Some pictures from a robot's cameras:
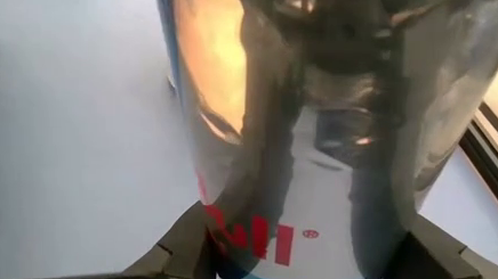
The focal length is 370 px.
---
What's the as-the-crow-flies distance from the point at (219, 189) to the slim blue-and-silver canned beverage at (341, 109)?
It's about 29mm.
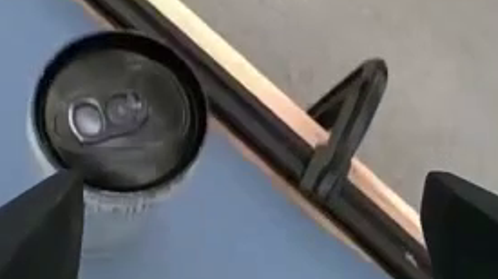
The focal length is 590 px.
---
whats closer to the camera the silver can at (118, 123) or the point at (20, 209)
Going with the point at (20, 209).
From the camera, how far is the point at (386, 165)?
About 1367mm from the camera.
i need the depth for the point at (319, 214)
About 355mm from the camera.
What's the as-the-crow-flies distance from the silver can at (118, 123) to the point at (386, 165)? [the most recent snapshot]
It comes to 1244mm.
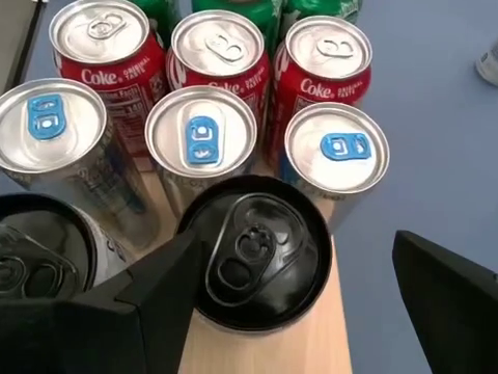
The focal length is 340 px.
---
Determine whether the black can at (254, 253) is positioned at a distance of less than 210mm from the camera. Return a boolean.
True
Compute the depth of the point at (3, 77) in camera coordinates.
Depth: 392mm.
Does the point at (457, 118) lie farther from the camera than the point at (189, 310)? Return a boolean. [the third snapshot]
True
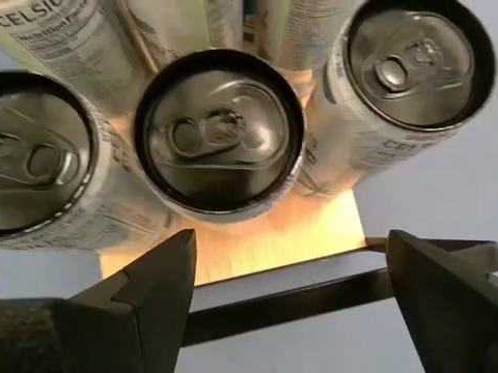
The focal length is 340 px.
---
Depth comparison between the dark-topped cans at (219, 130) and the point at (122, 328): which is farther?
The dark-topped cans at (219, 130) are deeper.
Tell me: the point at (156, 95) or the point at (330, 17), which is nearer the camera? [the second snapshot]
The point at (156, 95) is closer.
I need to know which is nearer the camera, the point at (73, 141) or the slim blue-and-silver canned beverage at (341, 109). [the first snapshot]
I'd say the slim blue-and-silver canned beverage at (341, 109).
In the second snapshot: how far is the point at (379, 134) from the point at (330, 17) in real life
I'd say 316mm.
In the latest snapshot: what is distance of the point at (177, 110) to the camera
I'd estimate 109mm.
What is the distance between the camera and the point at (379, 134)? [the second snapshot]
Approximately 1388mm.
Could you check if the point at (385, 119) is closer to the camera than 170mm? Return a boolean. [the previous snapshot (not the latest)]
False
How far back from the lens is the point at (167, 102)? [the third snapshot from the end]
Estimated at 182mm.
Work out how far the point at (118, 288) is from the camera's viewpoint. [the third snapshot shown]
Close to 67mm.
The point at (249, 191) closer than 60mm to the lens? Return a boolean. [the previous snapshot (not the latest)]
False
